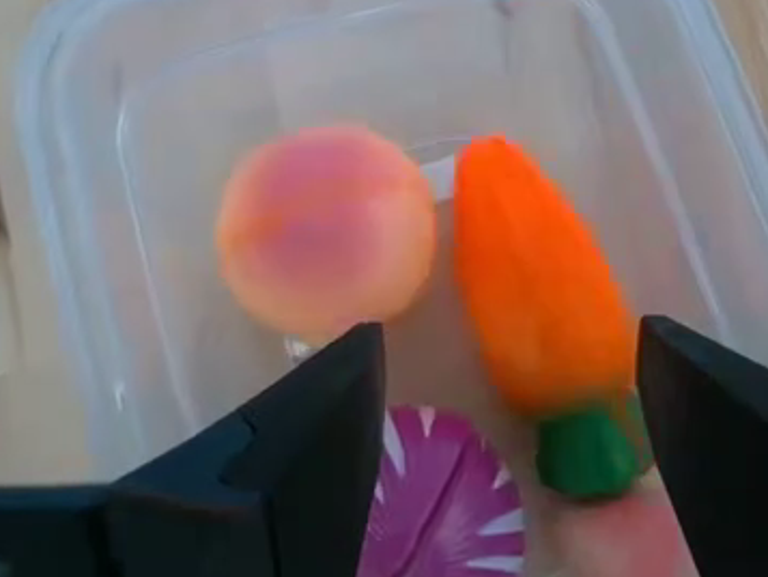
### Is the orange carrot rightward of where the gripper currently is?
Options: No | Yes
Yes

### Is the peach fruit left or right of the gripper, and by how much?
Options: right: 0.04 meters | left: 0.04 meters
left: 0.04 meters

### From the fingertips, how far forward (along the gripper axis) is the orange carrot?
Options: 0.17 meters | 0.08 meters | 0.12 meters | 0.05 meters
0.05 meters

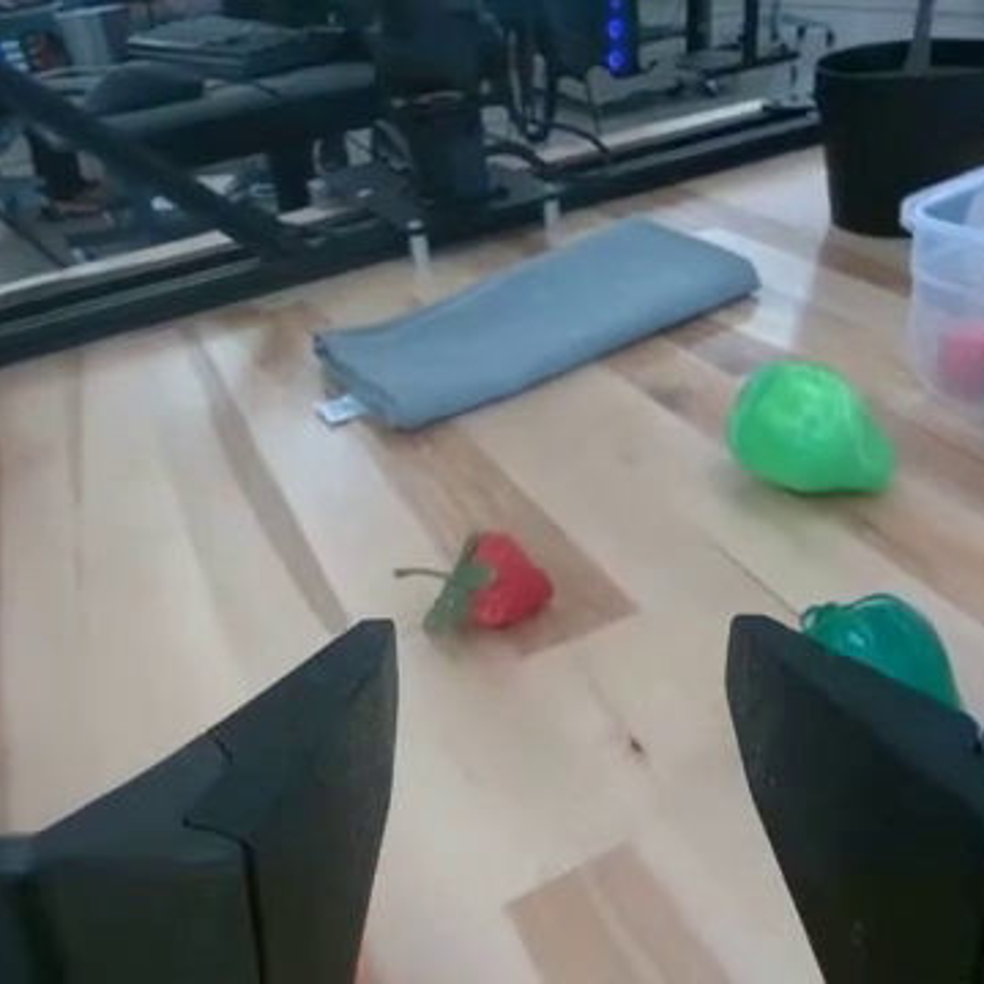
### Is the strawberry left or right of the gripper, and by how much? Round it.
Left: 0.01 meters.

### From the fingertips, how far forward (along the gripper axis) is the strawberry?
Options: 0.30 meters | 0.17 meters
0.17 meters

